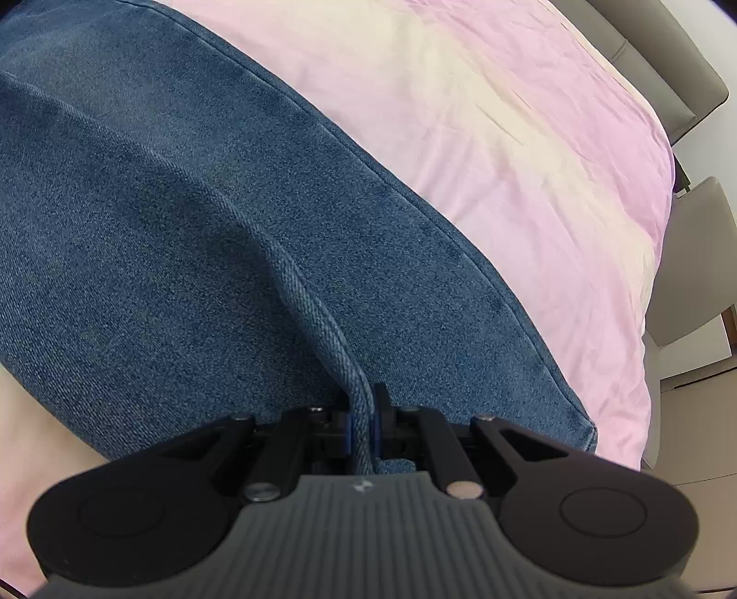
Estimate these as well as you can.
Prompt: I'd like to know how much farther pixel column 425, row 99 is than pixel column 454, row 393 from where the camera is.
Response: 2.8 inches

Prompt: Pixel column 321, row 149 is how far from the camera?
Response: 7.1 inches

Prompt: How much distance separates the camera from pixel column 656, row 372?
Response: 25.7 inches

